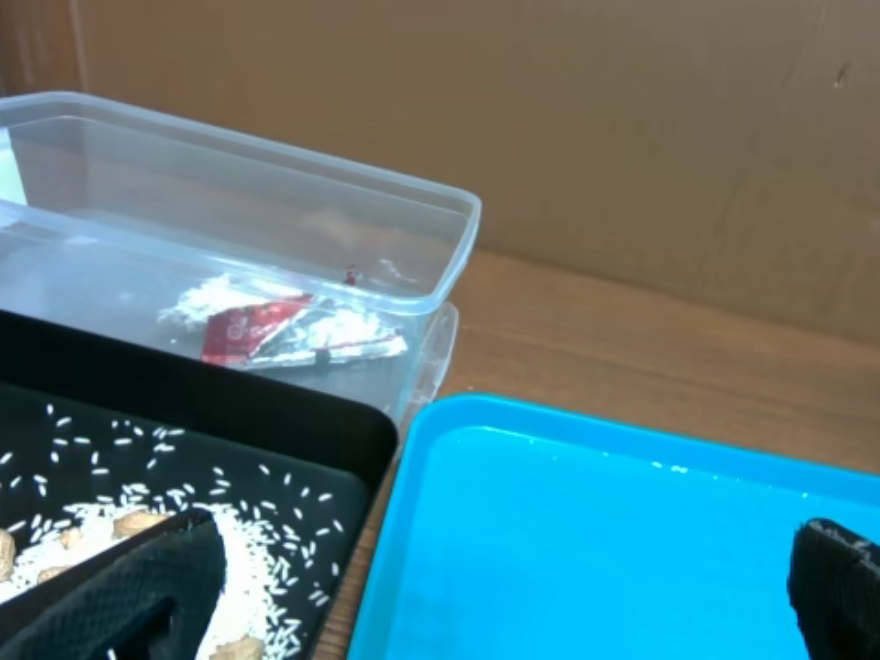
To center on the black tray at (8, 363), the arm must translate left.
Only counting the approach direction, the black tray is forward of the fingertip plane by 19.9 cm.
